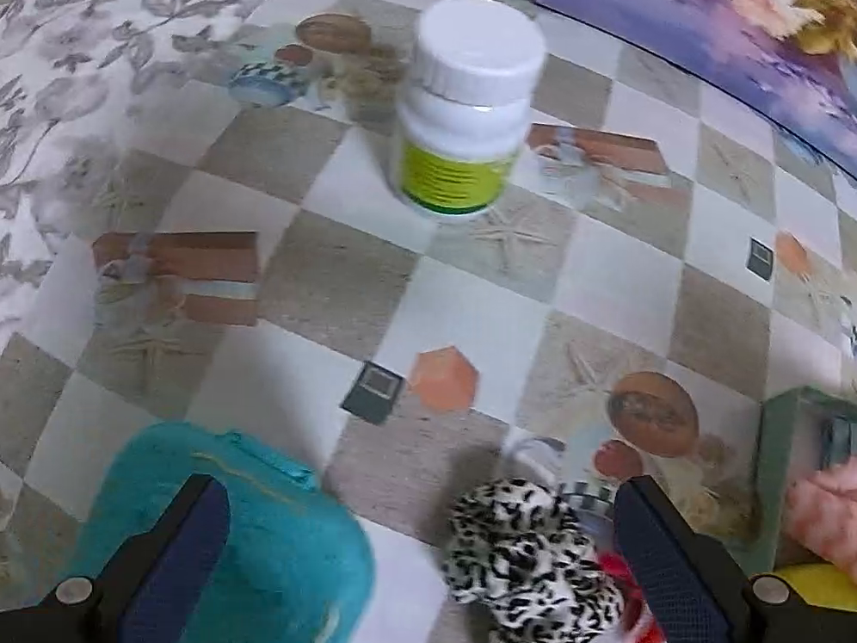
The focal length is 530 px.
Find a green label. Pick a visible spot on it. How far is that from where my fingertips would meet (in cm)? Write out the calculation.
Where the fingertips would meet: at (417, 474), depth ≈ 13.1 cm
Green label: at (451, 187), depth ≈ 22.3 cm
Forward = object depth - fingertip depth = 22.3 - 13.1 = 9.2 cm
Right of the fingertips ≈ 1.5 cm
Down from the fingertips ≈ -10.0 cm
Total distance = sqrt(forward^2 + right^2 + down^2) = sqrt(9.2^2 + 1.5^2 + (-10.0)^2) = 13.7 cm
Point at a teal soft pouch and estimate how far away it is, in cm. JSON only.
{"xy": [288, 590], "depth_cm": 11.9}
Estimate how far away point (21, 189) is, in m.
0.247
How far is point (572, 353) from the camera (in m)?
0.242
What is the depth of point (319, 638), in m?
0.117
